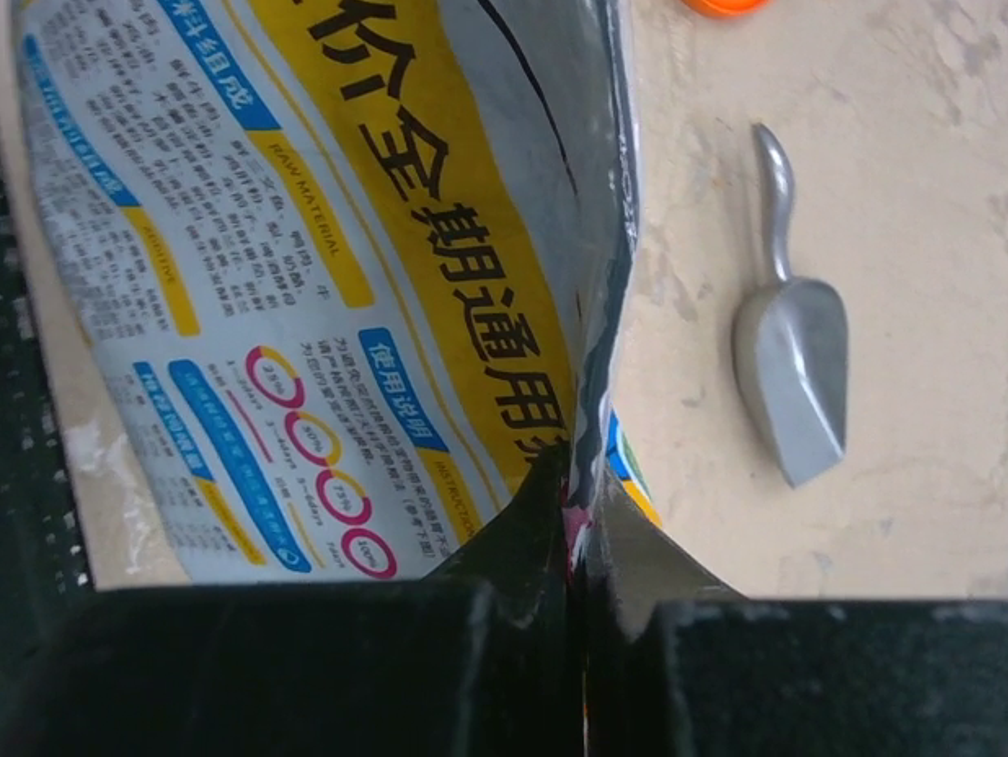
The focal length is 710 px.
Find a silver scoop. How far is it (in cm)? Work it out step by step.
Position in the image: (788, 323)
Endpoints: (742, 305), (842, 305)
Size in pixels = 842 - 742 = 100 px
Real size: about 6.7 cm
Distance from the camera = focal length * real size / size in pixels = 710 * 6.7 / 100 = 47.6 cm
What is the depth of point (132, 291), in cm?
17.1
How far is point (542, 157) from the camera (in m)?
0.112
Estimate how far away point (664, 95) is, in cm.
41.7
